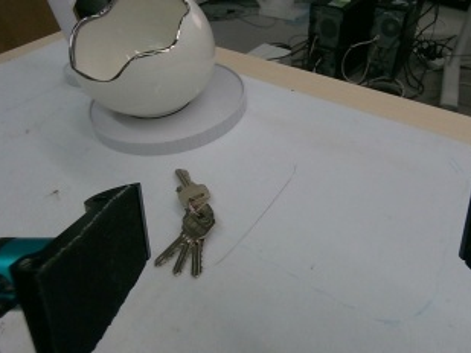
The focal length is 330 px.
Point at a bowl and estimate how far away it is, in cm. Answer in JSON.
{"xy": [142, 57], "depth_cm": 26.3}
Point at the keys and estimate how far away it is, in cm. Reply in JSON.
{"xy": [191, 221], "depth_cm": 24.6}
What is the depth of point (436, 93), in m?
1.55
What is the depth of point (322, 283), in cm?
21.7
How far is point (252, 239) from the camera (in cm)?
24.2
